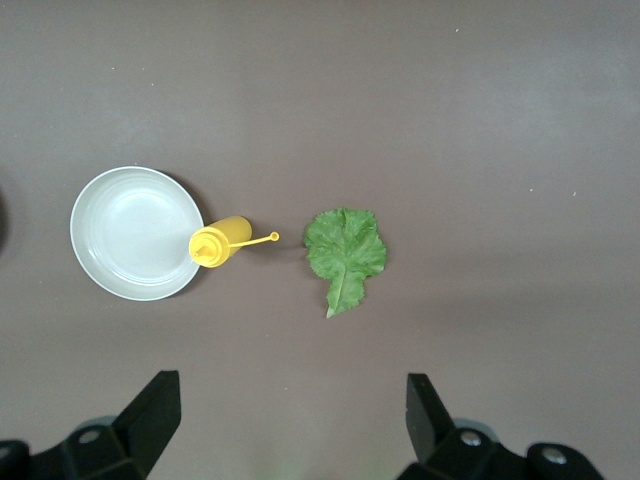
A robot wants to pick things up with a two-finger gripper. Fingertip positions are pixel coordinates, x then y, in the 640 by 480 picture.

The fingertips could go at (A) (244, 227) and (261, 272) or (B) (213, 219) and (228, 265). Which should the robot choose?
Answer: B

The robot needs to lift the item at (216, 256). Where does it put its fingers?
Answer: [[198, 220], [230, 267]]

